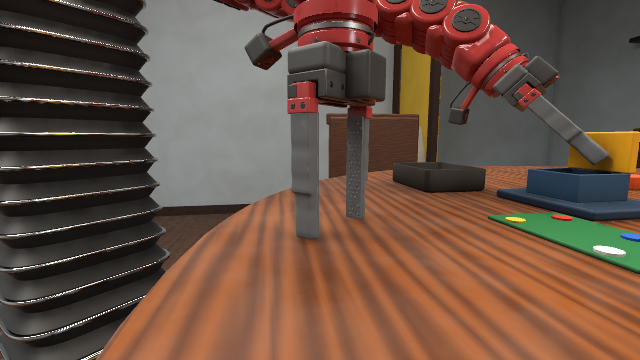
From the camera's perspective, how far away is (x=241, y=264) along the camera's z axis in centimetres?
19.8

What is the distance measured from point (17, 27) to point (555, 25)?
511.1 cm

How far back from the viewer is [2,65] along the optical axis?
56.9 centimetres

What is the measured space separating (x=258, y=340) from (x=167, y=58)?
12.102ft

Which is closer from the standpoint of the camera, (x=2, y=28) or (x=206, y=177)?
(x=2, y=28)

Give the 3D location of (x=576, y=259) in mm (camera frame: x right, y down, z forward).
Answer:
(171, 53, 206)

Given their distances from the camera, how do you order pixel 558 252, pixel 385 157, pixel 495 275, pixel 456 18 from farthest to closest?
pixel 385 157 > pixel 456 18 > pixel 558 252 > pixel 495 275

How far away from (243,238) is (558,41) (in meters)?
5.12

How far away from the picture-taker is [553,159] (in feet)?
13.19

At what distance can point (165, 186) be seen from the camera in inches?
132.26

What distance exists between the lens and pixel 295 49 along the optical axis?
9.29 inches

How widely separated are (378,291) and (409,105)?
11.363ft

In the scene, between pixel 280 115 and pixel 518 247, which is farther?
pixel 280 115

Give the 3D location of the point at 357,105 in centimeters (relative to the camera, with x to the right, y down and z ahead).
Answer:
(3.5, -6.9, 28.5)

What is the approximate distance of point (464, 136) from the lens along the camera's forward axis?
3.87 meters

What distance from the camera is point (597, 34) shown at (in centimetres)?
345.3

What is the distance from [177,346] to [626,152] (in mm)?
450

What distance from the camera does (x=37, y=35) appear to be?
598 mm

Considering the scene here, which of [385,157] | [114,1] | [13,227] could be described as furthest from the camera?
[385,157]

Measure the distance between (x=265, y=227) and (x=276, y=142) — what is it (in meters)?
3.28

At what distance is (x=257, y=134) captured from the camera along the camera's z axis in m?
3.45

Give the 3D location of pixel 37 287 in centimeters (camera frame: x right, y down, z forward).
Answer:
(-57.3, 21.8, 62.5)

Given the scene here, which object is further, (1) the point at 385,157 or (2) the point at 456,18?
(1) the point at 385,157
